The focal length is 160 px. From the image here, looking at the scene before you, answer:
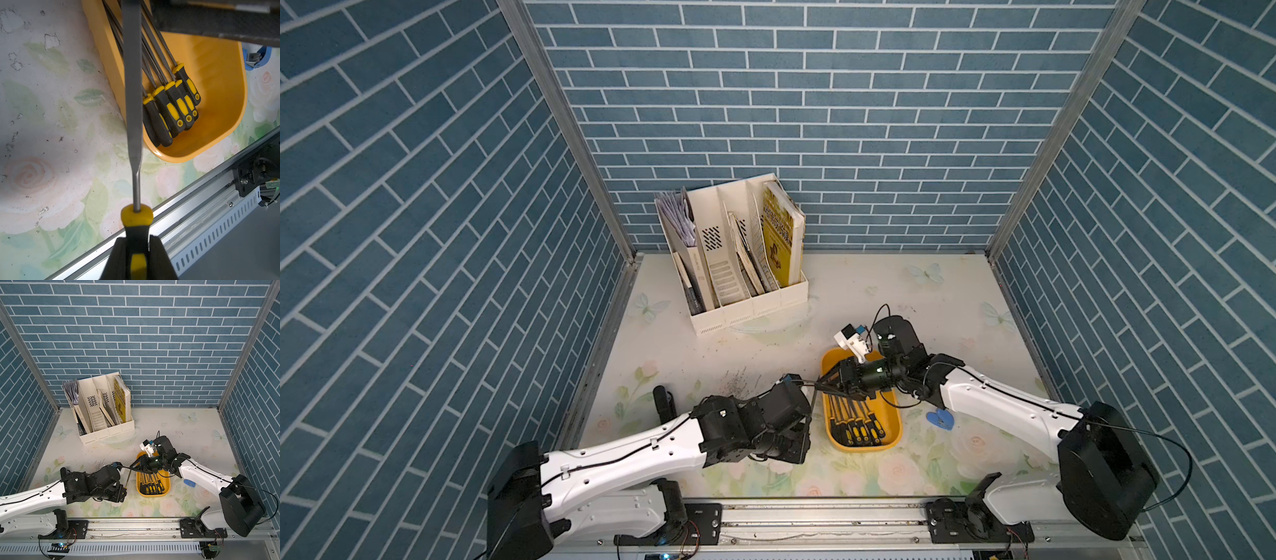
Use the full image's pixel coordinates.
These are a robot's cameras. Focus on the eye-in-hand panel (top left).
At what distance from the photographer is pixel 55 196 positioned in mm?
173

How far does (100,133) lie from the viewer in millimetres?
192

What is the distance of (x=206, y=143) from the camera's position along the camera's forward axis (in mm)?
186

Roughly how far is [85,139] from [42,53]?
9.2 cm

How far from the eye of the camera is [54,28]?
0.166 meters

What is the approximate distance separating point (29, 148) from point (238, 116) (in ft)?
0.808

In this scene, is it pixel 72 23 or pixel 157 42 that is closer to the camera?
pixel 72 23

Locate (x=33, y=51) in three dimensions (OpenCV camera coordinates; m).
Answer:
(-0.106, -0.082, 0.159)

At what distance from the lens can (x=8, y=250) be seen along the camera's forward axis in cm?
15.6

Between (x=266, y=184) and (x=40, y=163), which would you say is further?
(x=266, y=184)

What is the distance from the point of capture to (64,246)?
18.0 cm

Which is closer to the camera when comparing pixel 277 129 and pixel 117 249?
pixel 117 249

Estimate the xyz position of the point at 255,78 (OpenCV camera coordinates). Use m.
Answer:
(0.224, -0.111, 0.314)

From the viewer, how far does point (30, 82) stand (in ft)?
0.521

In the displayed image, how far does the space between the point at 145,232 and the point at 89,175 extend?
0.430ft

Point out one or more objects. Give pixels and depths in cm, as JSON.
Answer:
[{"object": "storage box", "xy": [221, 85], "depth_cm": 22.2}]

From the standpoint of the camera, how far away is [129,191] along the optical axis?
0.696ft

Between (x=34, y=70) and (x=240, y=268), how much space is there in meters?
0.496
